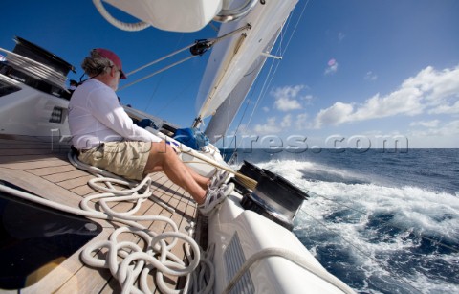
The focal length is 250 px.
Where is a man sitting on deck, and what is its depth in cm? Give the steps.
Pixel: (128, 138)
Edge pixels: (76, 88), (210, 211)
Span in pixels = sqrt((210 - 76)**2 + (211 - 88)**2) = 182 px
True span ~ 112.5 cm
Depth = focal length * true span / span in pixels = 250 * 112.5 / 182 = 154.5 cm
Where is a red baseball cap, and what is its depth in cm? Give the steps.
Pixel: (113, 58)
Edge pixels: (100, 48), (126, 78)
Span in pixels = sqrt((126 - 100)**2 + (78 - 48)**2) = 40 px
True span ~ 24.9 cm
Depth = focal length * true span / span in pixels = 250 * 24.9 / 40 = 155.6 cm
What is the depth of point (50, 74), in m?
2.19
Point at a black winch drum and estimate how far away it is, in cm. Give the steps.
Pixel: (273, 195)
Edge pixels: (240, 169), (295, 215)
Span in pixels = sqrt((295 - 240)**2 + (215 - 169)**2) = 72 px
True span ~ 45.0 cm
Depth = focal length * true span / span in pixels = 250 * 45.0 / 72 = 156.2 cm
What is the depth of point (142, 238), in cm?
115.2
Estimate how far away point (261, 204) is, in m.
1.52
